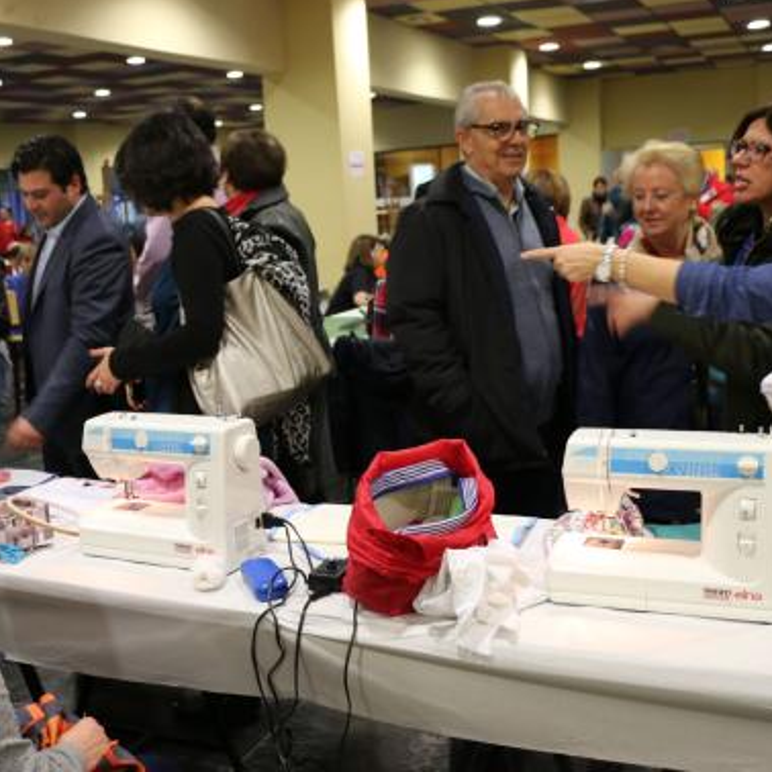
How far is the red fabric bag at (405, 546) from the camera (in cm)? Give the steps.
Endpoints: (412, 446), (412, 613)
Physical size ≈ 24.7 cm
Size in the image = 613 - 446 = 167 px
Focal length ≈ 980 px
Distance = focal length × physical size / size in the image = 980 × 24.7 / 167 = 144.9 cm
